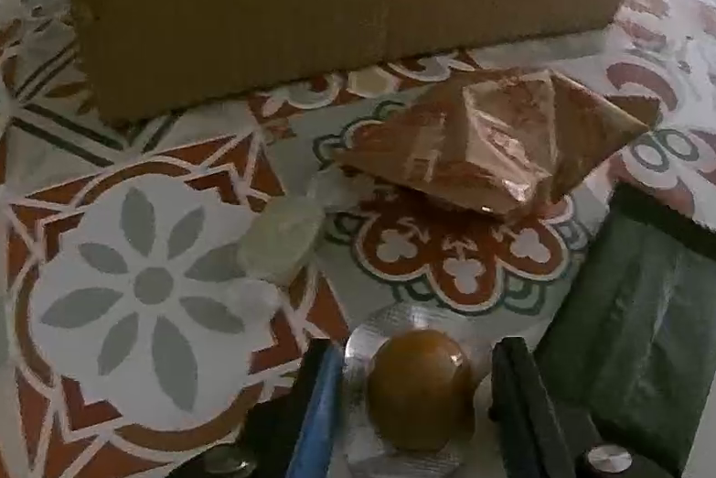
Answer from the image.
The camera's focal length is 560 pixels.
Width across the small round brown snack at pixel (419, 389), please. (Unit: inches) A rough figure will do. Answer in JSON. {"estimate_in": 1}
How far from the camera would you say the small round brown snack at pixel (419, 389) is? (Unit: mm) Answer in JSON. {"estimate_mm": 115}
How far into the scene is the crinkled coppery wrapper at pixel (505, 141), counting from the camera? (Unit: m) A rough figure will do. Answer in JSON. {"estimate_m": 0.14}
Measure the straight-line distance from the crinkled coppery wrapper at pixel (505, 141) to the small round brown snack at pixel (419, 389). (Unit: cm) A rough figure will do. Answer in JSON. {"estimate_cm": 7}
